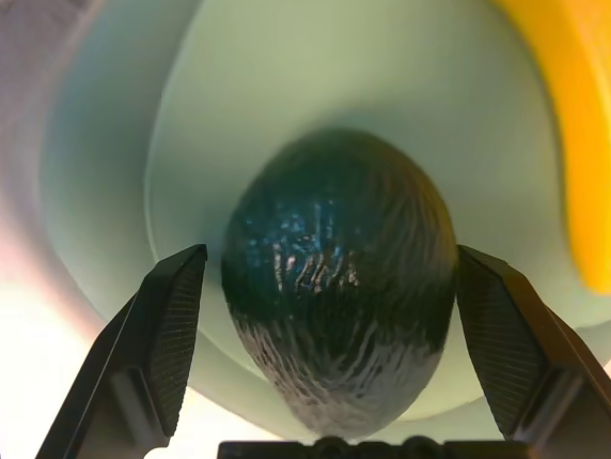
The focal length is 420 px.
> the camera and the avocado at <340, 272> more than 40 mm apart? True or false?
true
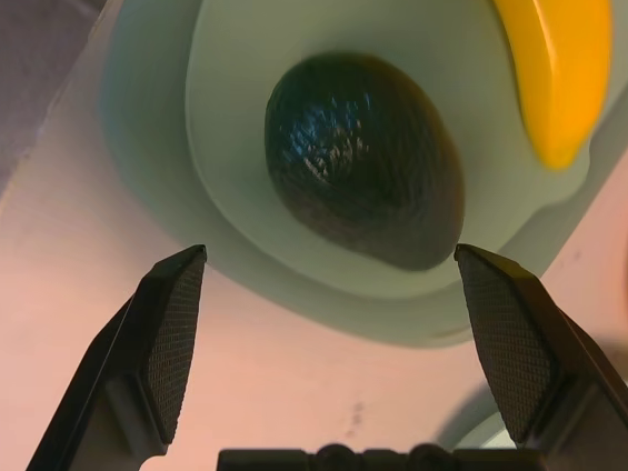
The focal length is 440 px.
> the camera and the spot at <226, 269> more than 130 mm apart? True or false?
true
